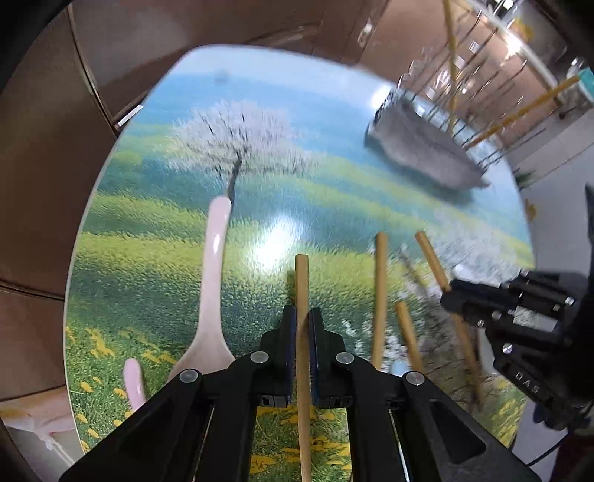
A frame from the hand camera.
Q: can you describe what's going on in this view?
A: a black gripper is reaching over a table printed with a field and a pale tree, with a thin wooden stick between its fingers. more sticks and a pale pink spoon lie around, and a wire holder with a couple of sticks in it sits near the top right. another black robot arm or gripper comes in from the right side.
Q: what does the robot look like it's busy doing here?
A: it seems to be picking up thin wooden sticks, maybe to put them in the wire holder.
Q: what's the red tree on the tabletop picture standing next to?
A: the tree with the full crown isn't red, it's whitish, and it stands in a green and yellow field.
Q: Kindly provide the distance between the pink spoon at [214, 282] and the chopstick at [302, 282]. Report lengths in centimeters. Digits only.
A: 5.5
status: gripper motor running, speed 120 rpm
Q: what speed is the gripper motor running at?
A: 120 rpm
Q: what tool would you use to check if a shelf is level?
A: a spirit level
Q: What's the distance from my viewpoint to the spot at [179, 154] in centimeters? Digits only.
A: 15.3
Q: How far back from the lens is the chopstick at [302, 282] in centimeters? Digits only.
A: 13.8
Q: Work out whether the pink spoon at [214, 282] or the spot at [410, 324] is the more distant one.
A: spot at [410, 324]
